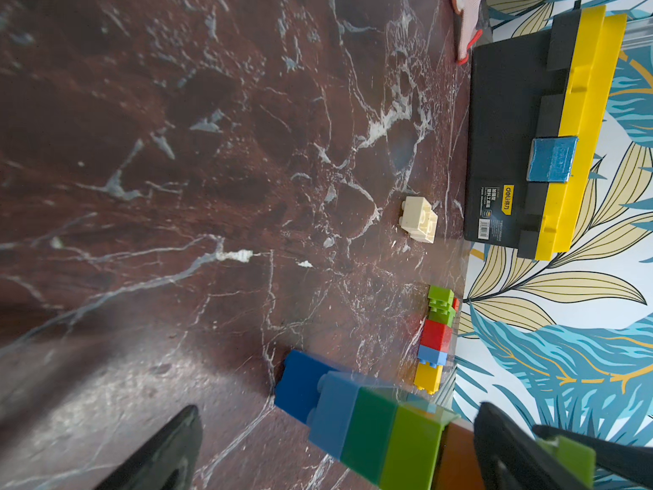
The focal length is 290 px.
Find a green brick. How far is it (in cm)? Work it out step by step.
Pixel: (419, 427)
Endpoints: (389, 446), (435, 461)
Span in pixels = √((435 − 389)² + (461 − 446)²) = 48 px
Physical span ≈ 1.9 cm
Distance from the camera = focal length × physical span ÷ span in pixels = 290 × 1.9 ÷ 48 = 11.5 cm
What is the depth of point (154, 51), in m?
0.101
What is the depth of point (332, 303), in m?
0.220
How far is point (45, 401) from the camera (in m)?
0.089
